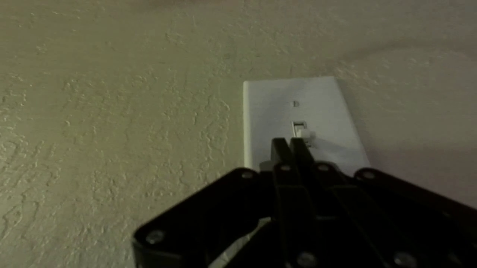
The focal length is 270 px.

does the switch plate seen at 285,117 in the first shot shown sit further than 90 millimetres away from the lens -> Yes
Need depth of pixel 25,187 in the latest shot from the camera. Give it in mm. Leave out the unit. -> 188
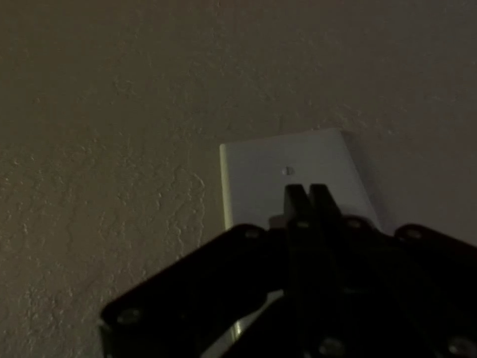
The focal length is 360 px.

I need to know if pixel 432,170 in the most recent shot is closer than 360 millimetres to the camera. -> Yes
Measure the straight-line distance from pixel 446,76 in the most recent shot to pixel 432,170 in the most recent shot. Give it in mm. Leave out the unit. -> 99
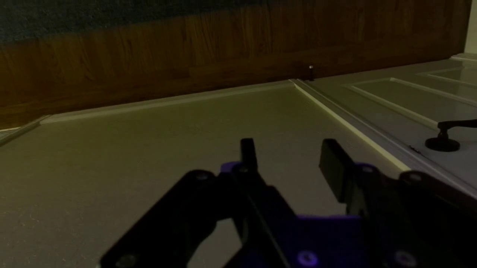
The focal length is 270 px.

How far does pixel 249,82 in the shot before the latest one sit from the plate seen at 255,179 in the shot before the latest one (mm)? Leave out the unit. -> 105
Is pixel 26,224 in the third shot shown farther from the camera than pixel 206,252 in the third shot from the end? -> Yes
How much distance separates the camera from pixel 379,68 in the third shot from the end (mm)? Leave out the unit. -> 244
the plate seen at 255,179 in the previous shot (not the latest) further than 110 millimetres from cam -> Yes
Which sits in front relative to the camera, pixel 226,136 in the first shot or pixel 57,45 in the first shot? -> pixel 226,136 in the first shot
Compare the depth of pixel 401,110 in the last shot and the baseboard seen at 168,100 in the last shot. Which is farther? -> baseboard seen at 168,100 in the last shot
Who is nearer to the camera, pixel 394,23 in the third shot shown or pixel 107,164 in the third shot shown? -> pixel 107,164 in the third shot shown
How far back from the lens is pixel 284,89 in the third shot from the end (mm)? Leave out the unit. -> 232
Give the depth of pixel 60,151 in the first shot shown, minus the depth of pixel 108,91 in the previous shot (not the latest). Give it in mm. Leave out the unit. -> -100
